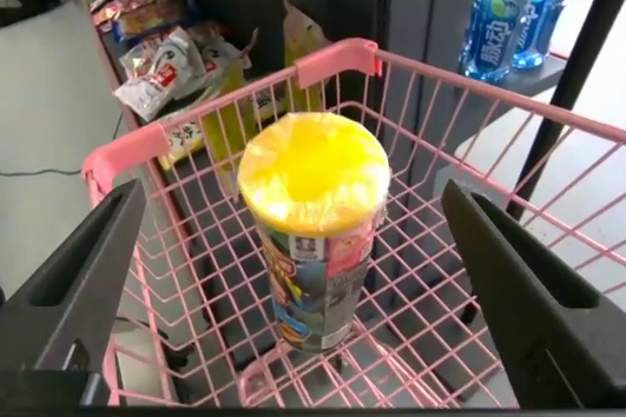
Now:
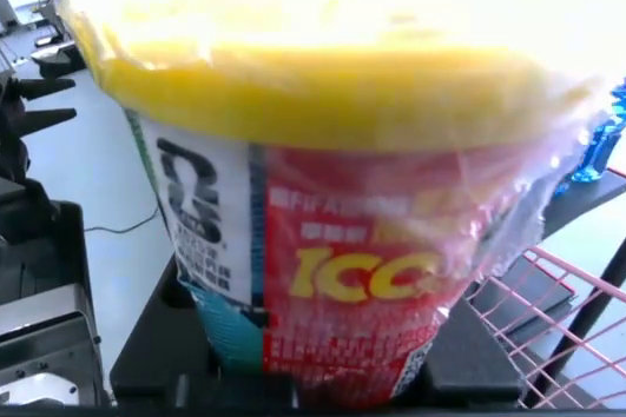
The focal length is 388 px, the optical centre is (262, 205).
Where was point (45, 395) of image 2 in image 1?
out of view
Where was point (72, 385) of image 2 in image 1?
out of view
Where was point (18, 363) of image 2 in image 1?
out of view
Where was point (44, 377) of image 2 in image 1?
out of view
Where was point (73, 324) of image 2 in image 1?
out of view
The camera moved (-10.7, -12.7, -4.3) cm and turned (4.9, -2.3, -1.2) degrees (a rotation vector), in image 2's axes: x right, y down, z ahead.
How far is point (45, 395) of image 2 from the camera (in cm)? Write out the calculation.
Same point in image 1: out of view, so can't triangulate
Estimated depth ≈ 42.5 cm
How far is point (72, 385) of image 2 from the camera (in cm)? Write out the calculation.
Same point in image 1: out of view, so can't triangulate
Estimated depth ≈ 43.4 cm
